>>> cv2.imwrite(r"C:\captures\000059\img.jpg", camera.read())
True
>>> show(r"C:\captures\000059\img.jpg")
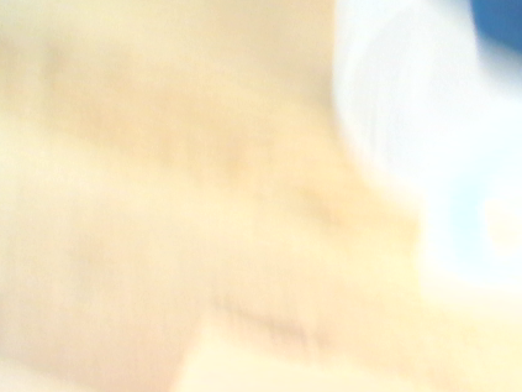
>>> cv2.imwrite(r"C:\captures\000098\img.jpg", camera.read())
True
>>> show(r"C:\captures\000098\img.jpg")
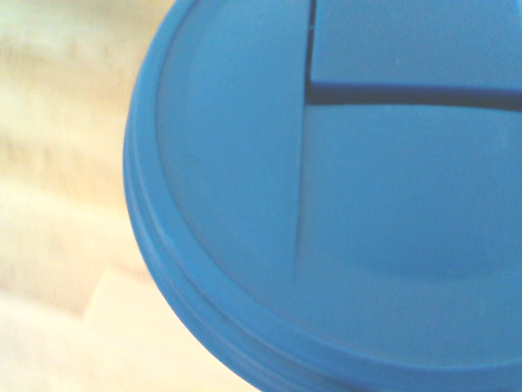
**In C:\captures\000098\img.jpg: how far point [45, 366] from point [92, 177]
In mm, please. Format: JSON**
{"value_mm": 167}

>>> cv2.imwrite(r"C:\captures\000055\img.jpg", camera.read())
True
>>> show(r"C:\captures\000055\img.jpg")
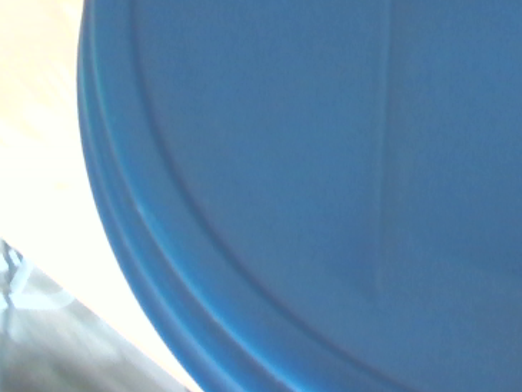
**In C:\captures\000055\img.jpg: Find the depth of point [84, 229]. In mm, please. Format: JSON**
{"value_mm": 499}

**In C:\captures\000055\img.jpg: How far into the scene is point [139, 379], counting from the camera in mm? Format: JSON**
{"value_mm": 1626}

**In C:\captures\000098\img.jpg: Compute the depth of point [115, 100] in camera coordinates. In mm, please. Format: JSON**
{"value_mm": 489}

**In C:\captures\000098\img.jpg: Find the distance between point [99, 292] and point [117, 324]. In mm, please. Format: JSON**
{"value_mm": 34}

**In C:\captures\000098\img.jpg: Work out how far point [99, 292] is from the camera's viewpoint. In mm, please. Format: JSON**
{"value_mm": 435}

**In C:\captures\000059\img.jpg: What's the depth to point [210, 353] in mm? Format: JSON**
{"value_mm": 298}

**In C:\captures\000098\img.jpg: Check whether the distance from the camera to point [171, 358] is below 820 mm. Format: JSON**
{"value": true}

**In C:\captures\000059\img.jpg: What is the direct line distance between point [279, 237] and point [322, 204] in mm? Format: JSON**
{"value_mm": 22}

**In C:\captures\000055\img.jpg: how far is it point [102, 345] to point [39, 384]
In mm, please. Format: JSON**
{"value_mm": 144}

